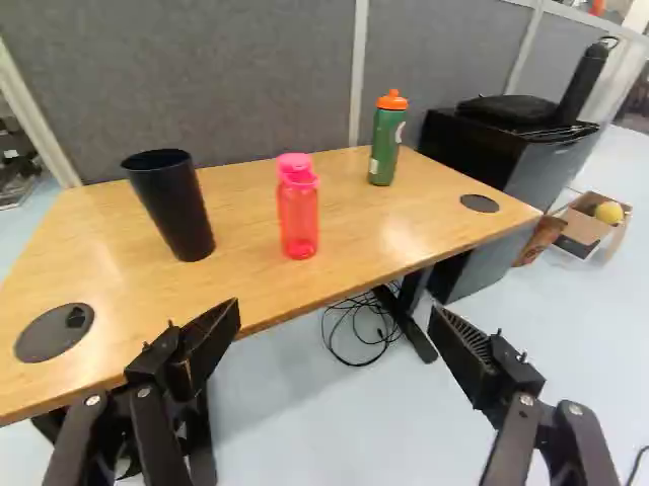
Tell me how wide the black cup is. Use mm. Digits only. 81
Can u tell how long the pink bottle at (298, 211) is
Use mm. Digits only. 175
How wide does the green bottle at (386, 144) measure in mm? Digits only. 70
need distance the wooden table to the black cup
Use mm. Digits only. 286
gripper aperture needed for the pink bottle at (298, 211) in mm? Digits only. 63
